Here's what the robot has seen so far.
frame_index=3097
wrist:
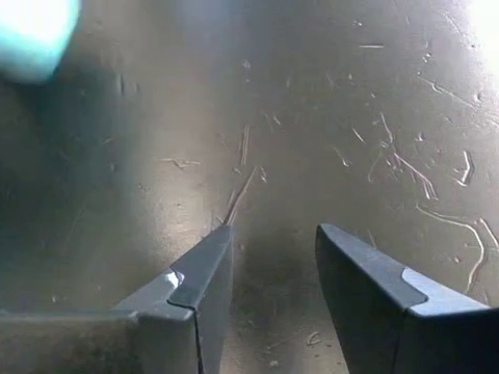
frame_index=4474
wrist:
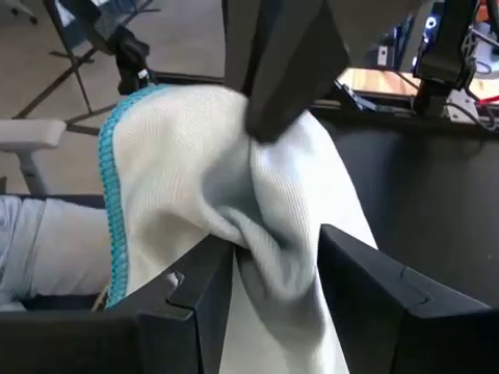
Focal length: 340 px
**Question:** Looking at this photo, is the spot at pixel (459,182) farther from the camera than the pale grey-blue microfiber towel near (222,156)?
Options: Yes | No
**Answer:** Yes

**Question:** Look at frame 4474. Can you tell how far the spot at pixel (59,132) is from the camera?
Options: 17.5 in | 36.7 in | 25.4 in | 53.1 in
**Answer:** 36.7 in

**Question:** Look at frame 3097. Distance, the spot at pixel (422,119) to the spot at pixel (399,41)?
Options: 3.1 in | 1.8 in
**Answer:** 1.8 in

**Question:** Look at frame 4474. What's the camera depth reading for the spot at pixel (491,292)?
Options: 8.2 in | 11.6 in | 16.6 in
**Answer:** 16.6 in

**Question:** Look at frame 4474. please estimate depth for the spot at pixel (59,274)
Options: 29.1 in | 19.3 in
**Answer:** 29.1 in

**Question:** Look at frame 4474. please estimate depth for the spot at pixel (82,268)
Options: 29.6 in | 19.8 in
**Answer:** 29.6 in

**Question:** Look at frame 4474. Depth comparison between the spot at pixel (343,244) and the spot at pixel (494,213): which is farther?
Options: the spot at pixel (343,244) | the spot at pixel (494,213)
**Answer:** the spot at pixel (494,213)

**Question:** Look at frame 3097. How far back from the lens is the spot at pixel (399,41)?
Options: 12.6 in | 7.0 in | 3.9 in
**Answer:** 7.0 in

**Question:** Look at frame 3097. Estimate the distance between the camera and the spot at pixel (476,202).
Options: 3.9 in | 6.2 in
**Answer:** 6.2 in

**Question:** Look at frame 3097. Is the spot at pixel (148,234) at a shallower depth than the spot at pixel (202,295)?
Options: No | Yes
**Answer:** No

